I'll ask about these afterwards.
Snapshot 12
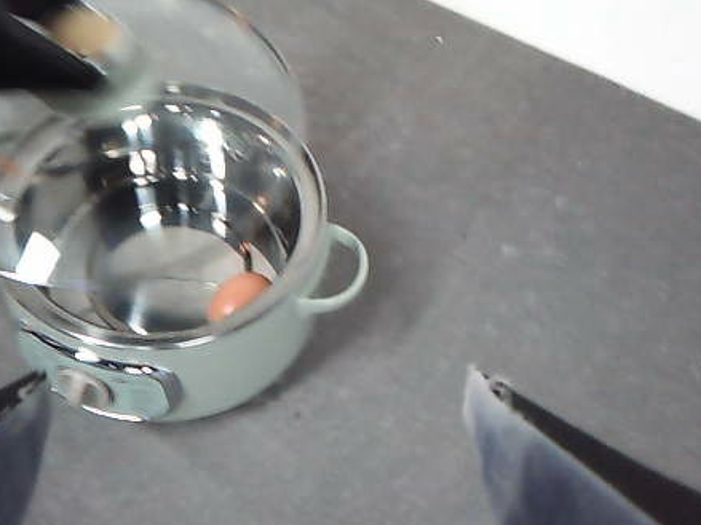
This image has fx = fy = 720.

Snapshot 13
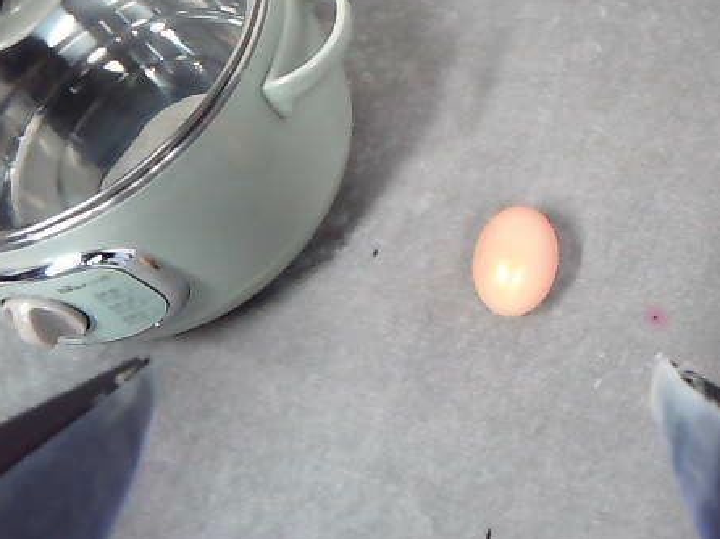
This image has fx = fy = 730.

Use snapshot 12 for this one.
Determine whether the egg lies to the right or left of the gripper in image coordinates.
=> left
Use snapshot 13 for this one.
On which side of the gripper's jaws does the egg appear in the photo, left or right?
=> right
